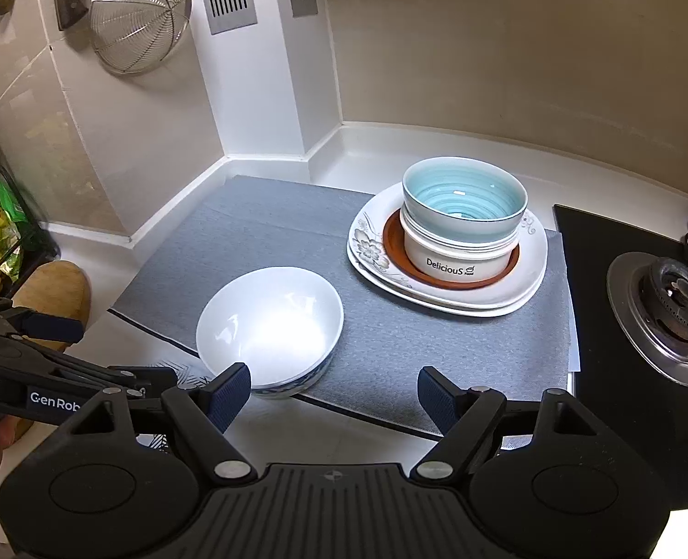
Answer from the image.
(1) Along the viewing direction, how far away is the grey mat near (407, 341)?
A: 44.8cm B: 67.2cm C: 29.9cm
Solution: C
(2) nearer the camera? the white bowl near (269, 327) or the wooden board near (53, 290)
A: the white bowl B: the wooden board
Solution: A
(3) Give me the range from the camera to the light blue bowl near (464, 200).
A: 33.8cm B: 17.7cm C: 9.3cm
Solution: A
